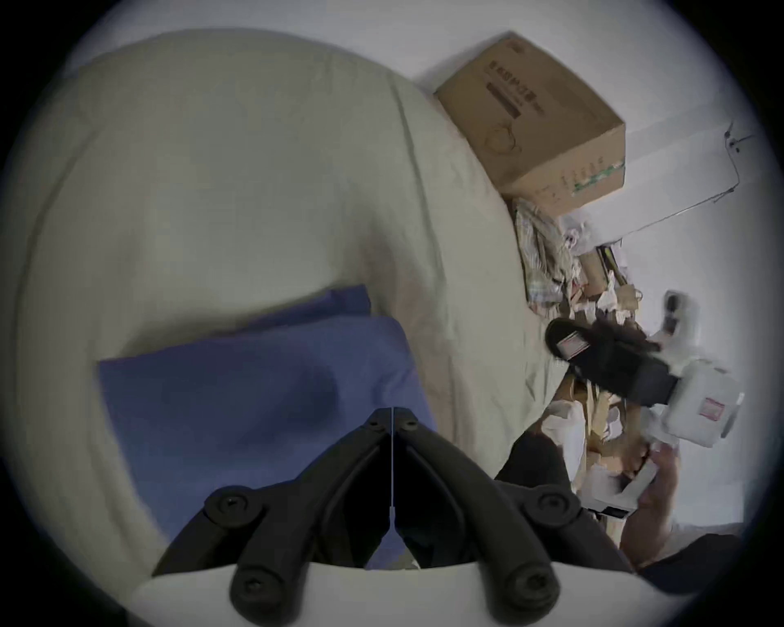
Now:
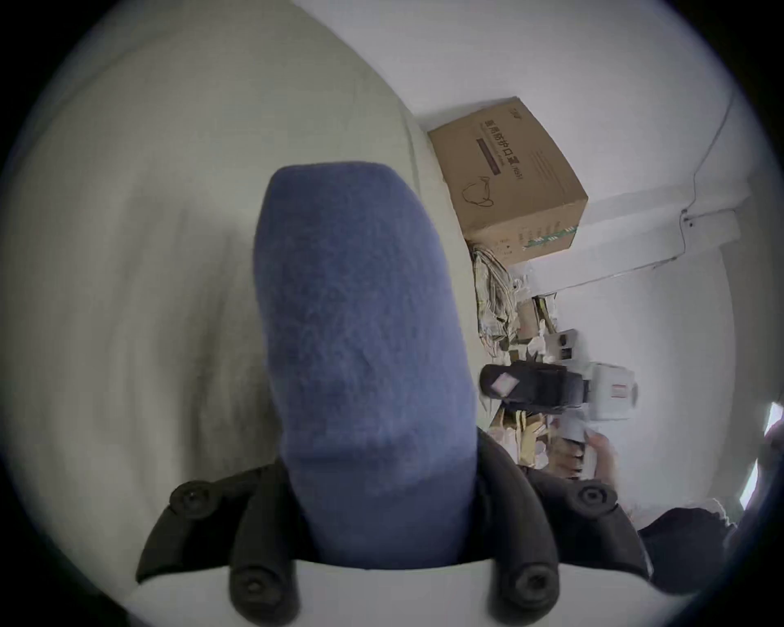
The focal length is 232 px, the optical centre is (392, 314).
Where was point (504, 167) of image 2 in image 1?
[523, 108]
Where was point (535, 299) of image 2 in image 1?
[601, 248]
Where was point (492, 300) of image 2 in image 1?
[542, 259]
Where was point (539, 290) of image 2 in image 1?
[601, 238]
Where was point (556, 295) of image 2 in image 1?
[621, 241]
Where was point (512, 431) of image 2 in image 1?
[578, 404]
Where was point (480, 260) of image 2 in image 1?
[521, 216]
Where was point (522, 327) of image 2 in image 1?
[589, 283]
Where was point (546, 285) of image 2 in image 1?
[607, 232]
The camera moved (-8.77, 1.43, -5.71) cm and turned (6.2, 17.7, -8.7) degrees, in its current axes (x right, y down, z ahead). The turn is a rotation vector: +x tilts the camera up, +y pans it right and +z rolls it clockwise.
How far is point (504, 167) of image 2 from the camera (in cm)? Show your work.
Match in image 1: (523, 108)
Lens distortion: too large to triangulate
Depth: about 69.6 cm
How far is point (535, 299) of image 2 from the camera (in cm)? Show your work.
Match in image 1: (601, 248)
Lens distortion: too large to triangulate
Depth: about 232.5 cm
